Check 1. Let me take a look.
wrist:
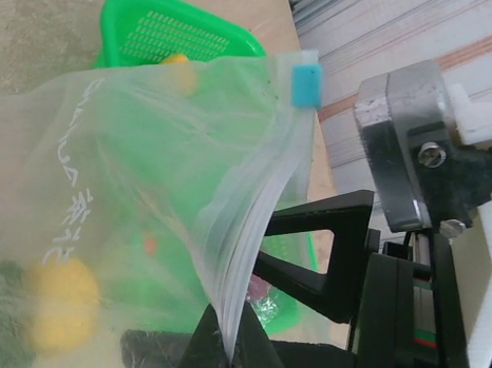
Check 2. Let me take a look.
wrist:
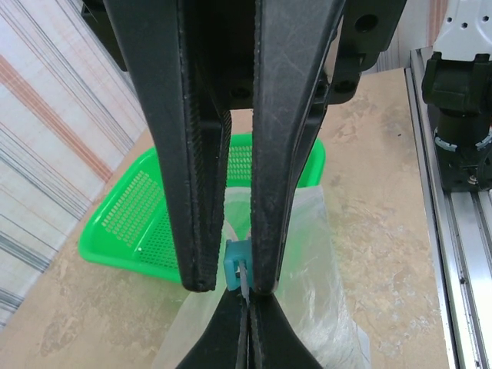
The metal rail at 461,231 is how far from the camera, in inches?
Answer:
Approx. 14.3 in.
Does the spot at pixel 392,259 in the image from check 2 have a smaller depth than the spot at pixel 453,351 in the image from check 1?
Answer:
No.
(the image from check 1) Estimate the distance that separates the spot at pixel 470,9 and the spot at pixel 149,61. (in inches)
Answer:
Approx. 22.4 in.
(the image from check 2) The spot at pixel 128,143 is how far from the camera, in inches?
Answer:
Approx. 35.0 in.
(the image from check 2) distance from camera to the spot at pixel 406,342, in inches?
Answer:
Approx. 12.2 in.
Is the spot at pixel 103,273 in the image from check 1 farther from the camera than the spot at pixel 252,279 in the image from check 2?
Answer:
Yes.
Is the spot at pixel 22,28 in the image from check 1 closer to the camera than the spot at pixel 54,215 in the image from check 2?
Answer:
Yes.
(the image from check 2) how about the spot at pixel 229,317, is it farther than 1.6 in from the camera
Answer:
Yes.
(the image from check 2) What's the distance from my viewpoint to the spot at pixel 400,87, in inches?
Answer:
Approx. 23.4 in.
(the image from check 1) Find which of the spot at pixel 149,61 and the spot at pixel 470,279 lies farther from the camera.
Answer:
The spot at pixel 149,61.
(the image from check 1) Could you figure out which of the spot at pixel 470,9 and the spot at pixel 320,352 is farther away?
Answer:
The spot at pixel 470,9.
